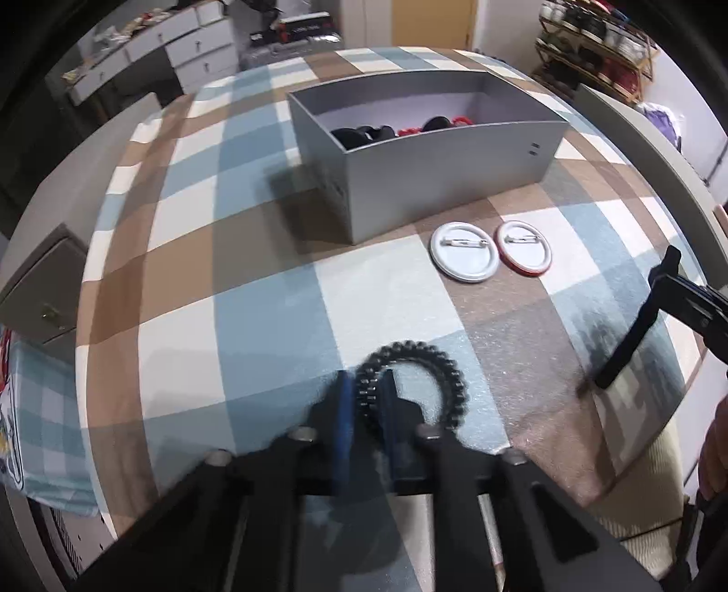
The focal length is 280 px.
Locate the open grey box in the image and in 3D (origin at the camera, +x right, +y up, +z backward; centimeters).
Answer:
(437, 150), at (3.6, 7.9, -11.8)

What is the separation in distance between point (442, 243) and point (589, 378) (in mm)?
121

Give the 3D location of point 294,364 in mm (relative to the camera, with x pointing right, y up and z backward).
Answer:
(-34, -26, -132)

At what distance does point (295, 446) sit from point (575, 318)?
16.6 centimetres

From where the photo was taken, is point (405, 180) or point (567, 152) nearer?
point (405, 180)

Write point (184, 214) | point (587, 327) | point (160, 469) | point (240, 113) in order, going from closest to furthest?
point (160, 469), point (587, 327), point (184, 214), point (240, 113)

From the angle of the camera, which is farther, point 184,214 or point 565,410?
point 184,214

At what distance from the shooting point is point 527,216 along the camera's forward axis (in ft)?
0.552

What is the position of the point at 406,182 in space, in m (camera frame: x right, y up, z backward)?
(0.022, 0.065, -0.131)

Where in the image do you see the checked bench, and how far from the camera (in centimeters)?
[255, 310], 14.4 centimeters

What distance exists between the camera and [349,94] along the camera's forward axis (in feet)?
0.507

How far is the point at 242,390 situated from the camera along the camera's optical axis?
0.415ft

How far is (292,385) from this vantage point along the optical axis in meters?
0.128

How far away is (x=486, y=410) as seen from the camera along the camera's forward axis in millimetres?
119

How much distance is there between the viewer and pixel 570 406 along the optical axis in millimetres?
116

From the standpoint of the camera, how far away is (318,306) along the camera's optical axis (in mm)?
144

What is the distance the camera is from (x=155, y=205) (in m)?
0.188

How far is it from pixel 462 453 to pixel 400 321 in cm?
7.9

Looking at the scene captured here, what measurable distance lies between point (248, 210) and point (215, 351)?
0.100 metres

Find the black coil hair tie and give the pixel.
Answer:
(412,385)
